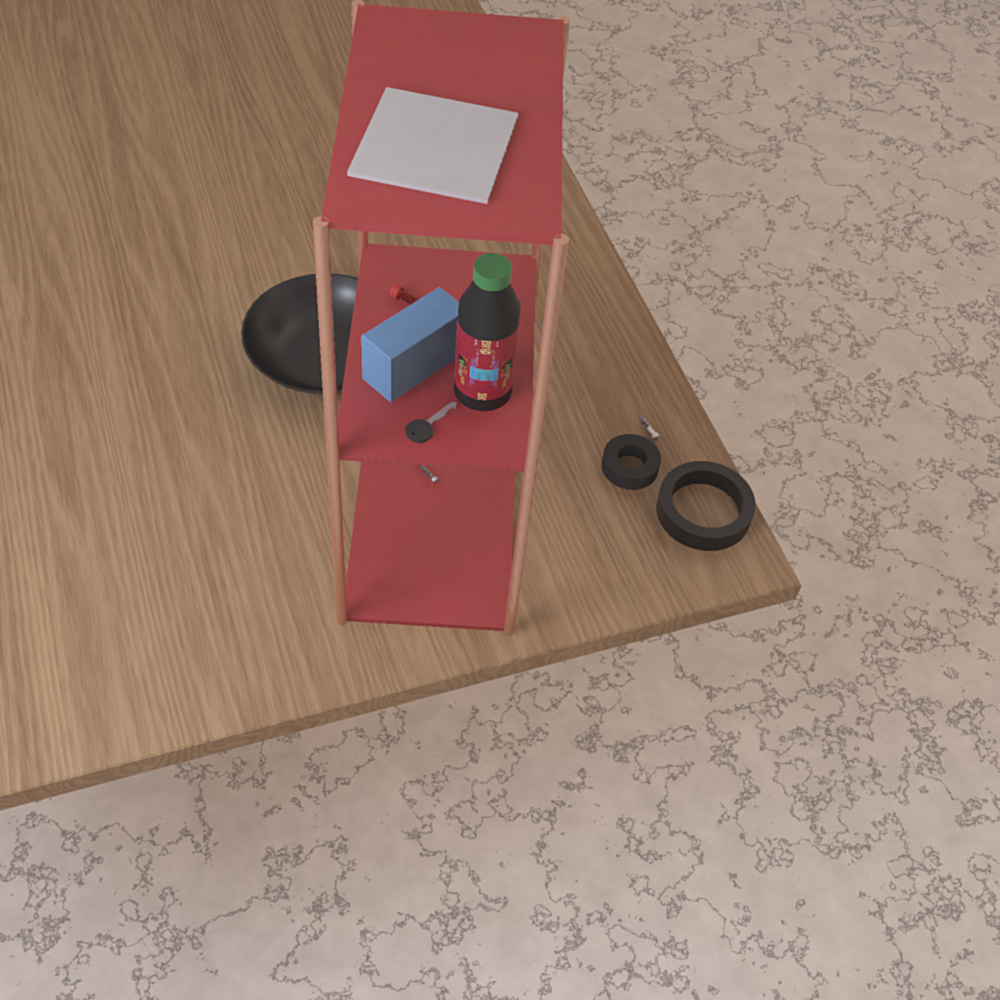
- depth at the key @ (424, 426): 1.15 metres
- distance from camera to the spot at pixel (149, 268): 1.62 metres
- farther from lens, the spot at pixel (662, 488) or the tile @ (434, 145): the spot at pixel (662, 488)
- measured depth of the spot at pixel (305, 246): 1.66 metres
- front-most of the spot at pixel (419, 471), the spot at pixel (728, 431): the spot at pixel (419, 471)
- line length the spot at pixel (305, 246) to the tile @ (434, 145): 0.71 metres
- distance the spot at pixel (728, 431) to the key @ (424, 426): 1.64 metres
